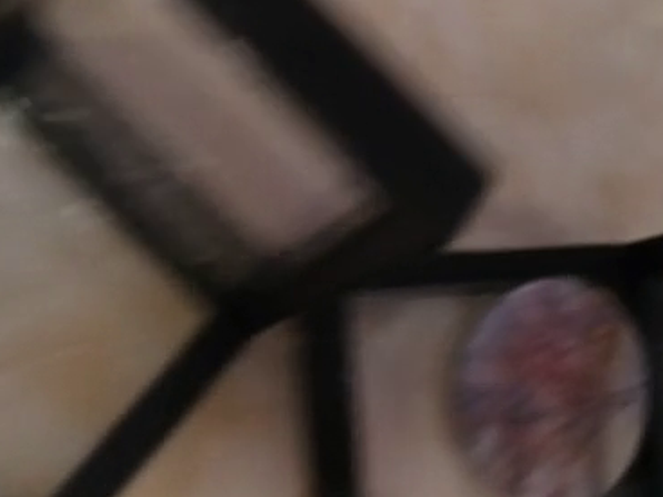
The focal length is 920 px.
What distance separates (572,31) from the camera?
203 mm

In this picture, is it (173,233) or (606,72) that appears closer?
(173,233)

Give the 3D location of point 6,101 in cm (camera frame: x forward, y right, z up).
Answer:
(15.8, -5.8, 2.6)

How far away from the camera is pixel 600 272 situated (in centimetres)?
18.5

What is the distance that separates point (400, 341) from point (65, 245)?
6.5 centimetres

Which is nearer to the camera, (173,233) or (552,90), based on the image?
(173,233)

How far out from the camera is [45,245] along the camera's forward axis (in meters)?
0.158

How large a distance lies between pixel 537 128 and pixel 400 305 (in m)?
0.052

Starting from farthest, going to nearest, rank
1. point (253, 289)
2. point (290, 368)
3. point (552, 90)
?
point (552, 90), point (290, 368), point (253, 289)

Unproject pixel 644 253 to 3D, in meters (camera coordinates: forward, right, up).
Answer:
(0.180, 0.063, -0.001)

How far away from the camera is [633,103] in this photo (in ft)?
0.676

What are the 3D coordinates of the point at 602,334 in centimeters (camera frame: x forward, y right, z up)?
(18.3, 5.5, -1.8)

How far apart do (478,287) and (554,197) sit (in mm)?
31

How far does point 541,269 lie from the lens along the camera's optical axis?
18.1cm

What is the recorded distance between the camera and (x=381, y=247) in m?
0.109

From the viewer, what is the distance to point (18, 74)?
15.0cm

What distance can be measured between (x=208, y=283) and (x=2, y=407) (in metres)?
0.041

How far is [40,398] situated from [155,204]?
3.9 centimetres

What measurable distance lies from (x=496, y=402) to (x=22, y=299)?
3.50 inches

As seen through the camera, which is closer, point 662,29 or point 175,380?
point 175,380

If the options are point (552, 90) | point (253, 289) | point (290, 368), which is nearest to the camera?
point (253, 289)

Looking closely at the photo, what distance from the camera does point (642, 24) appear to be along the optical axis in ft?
0.691

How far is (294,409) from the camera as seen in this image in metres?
0.168
